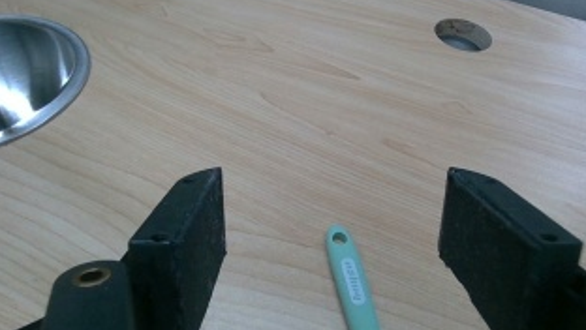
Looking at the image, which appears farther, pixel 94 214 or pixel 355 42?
pixel 355 42

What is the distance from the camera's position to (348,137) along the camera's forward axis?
10.48 inches

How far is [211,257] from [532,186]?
23.0cm

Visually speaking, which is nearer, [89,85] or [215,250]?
[215,250]

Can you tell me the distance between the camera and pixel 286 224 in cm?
22.3

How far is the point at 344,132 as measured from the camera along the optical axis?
0.269 metres

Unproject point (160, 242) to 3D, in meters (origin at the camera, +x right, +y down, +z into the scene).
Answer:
(-0.022, 0.013, 0.069)

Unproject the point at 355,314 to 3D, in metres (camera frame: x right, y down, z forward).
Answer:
(0.029, 0.069, 0.187)

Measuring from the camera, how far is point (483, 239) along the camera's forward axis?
0.270 ft

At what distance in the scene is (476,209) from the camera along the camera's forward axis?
0.280 feet

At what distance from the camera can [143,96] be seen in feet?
0.918

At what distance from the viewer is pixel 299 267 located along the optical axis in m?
0.207

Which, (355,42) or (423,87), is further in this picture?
(355,42)

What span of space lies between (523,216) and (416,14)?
1.094ft

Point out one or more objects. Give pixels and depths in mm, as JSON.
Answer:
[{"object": "mint-green utensil handle", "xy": [359, 312], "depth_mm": 187}]

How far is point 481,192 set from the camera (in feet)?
0.284

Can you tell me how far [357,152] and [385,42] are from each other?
0.418 ft

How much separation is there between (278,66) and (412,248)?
0.168 meters
